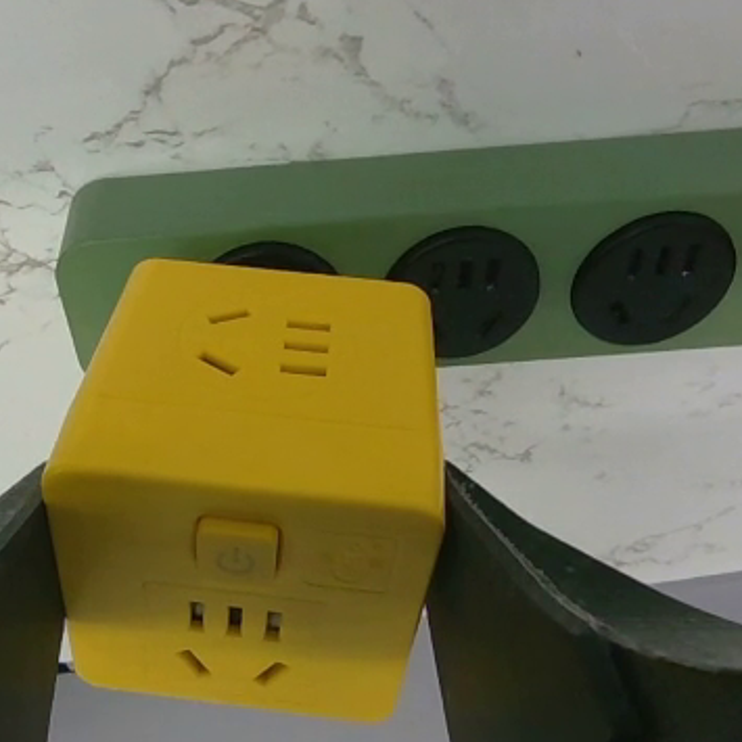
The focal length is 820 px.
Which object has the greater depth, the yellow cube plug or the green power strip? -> The green power strip.
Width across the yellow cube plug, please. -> ~0.057 m.
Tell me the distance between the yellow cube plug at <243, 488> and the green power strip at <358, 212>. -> ~0.088 m.
